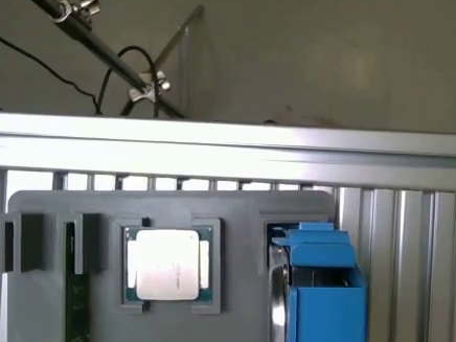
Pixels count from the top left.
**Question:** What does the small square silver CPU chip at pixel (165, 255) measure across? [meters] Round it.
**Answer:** I'd estimate 0.04 meters.

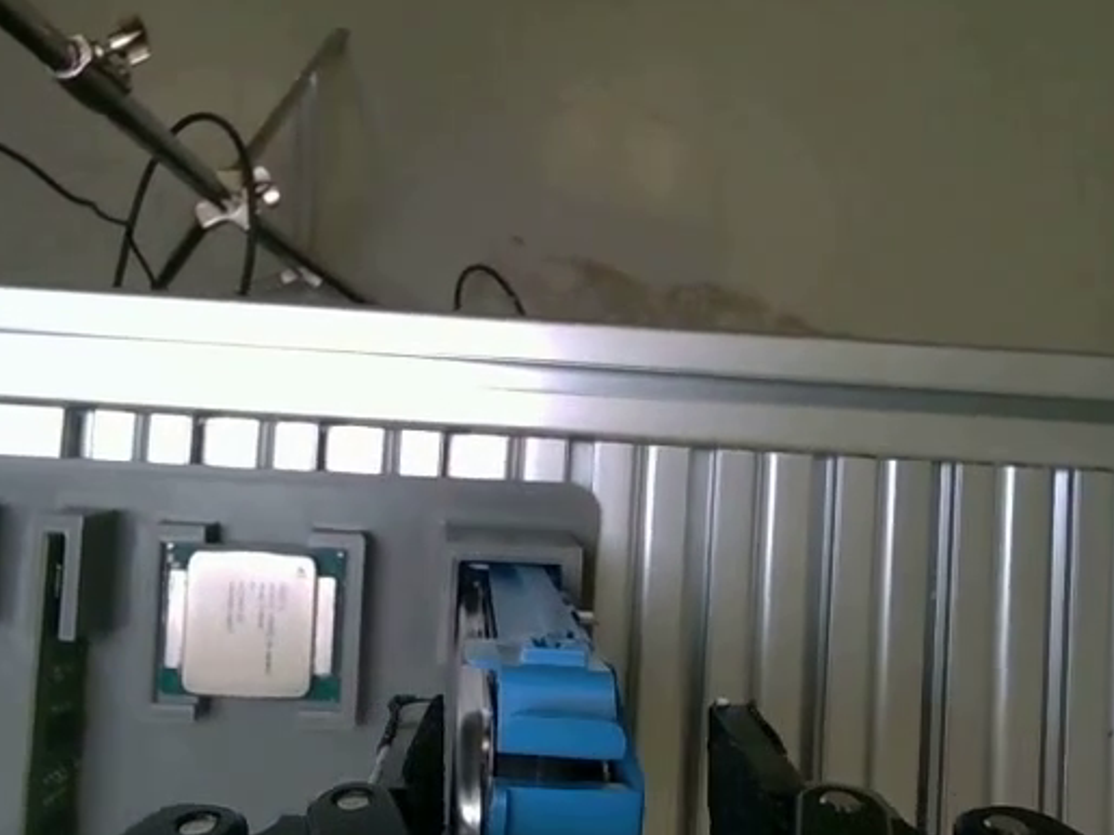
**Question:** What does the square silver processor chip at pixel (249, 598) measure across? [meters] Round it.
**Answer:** I'd estimate 0.04 meters.

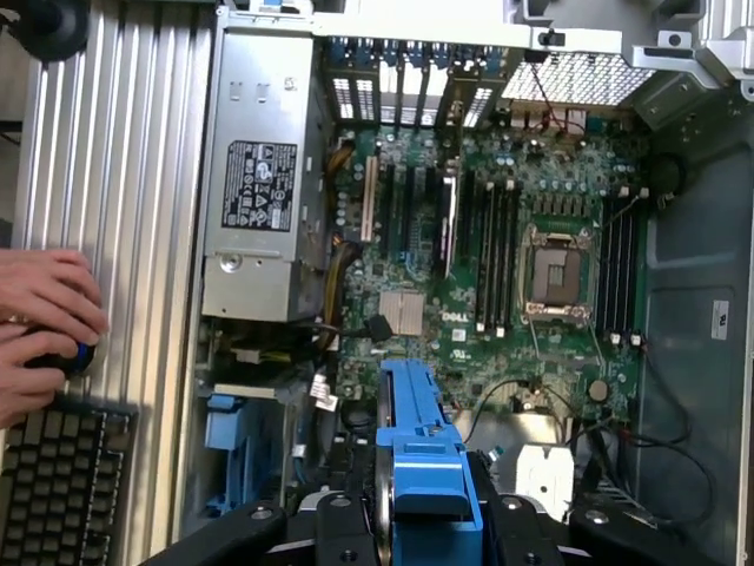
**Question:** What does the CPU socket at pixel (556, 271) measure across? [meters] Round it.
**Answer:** I'd estimate 0.08 meters.

